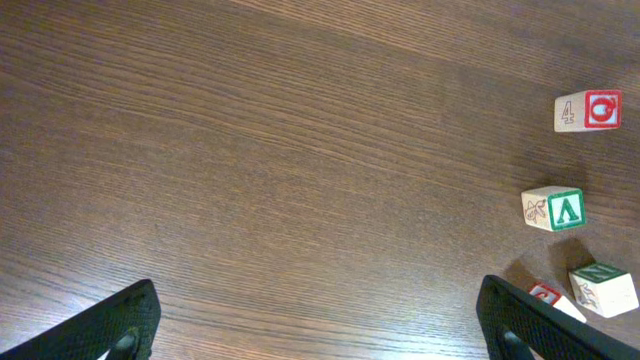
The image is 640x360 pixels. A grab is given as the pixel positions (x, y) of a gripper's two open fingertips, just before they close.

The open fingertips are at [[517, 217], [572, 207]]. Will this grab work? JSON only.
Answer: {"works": true}

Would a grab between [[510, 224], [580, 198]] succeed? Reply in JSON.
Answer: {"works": true}

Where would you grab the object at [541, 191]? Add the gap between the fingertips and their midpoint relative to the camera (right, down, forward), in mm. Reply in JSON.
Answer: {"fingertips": [[517, 168], [569, 244]], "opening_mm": 83, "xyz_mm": [193, 23, 279]}

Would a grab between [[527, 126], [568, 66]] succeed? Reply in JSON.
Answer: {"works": false, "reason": "slips"}

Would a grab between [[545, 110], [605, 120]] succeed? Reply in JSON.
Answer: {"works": true}

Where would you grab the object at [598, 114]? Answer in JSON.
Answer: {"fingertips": [[574, 79], [577, 149]]}

